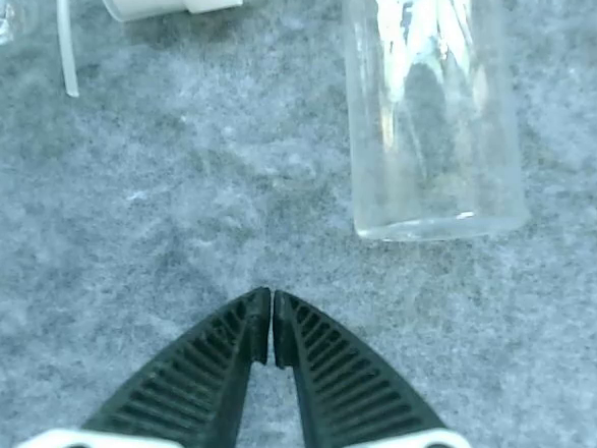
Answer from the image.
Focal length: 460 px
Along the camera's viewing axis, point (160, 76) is 15.0 cm out.
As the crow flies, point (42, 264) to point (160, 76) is 7.0 cm.
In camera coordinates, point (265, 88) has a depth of 14.6 cm.
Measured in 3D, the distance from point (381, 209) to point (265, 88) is 5.3 cm.
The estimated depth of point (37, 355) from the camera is 14.1 cm.
